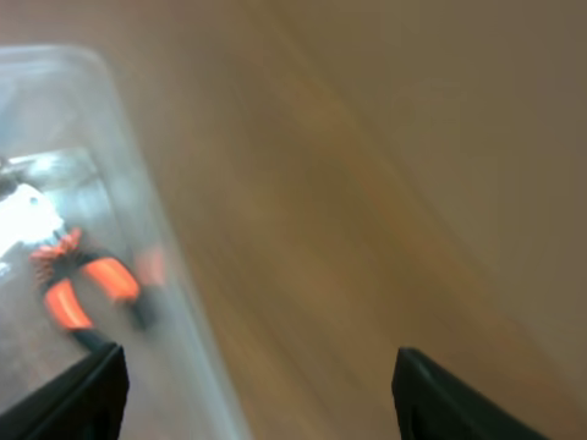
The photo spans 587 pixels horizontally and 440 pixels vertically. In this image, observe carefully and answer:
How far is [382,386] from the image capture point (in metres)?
0.39

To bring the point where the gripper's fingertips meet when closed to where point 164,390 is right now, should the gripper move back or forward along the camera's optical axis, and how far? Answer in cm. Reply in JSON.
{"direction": "forward", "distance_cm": 20.5}

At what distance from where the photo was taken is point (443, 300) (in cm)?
46.0

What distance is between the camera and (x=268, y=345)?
0.35m

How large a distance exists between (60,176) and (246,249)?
175 mm

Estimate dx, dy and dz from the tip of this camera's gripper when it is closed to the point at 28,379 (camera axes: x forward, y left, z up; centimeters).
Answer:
(16.8, 17.8, -7.8)

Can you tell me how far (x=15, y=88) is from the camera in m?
0.33

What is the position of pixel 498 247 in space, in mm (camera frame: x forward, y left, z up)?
(418, -206, -28)

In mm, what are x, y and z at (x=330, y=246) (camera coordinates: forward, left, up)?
(419, -38, -27)

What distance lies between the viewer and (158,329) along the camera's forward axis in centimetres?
31.3

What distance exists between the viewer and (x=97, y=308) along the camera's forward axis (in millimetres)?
298

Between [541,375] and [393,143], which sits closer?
[393,143]

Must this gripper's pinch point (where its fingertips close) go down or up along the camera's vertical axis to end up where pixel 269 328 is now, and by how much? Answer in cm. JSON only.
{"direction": "down", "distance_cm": 6.3}

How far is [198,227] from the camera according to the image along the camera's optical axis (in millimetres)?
361

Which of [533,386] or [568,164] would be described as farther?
[533,386]

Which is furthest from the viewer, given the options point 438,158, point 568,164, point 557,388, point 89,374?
point 557,388

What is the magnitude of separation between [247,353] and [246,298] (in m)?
0.05

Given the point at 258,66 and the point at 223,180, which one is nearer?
the point at 223,180

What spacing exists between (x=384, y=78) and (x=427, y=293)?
0.771 feet

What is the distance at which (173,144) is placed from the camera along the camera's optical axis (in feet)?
1.25

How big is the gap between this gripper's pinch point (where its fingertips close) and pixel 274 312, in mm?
274

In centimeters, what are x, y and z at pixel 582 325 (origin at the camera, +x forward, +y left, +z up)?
(40.3, -27.6, -10.2)

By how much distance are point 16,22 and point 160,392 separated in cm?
36.5

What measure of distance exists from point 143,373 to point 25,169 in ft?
0.64

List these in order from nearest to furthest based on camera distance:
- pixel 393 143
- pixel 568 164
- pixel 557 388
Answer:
1. pixel 568 164
2. pixel 393 143
3. pixel 557 388

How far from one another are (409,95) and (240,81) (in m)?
0.18

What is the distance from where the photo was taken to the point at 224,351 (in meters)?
0.33
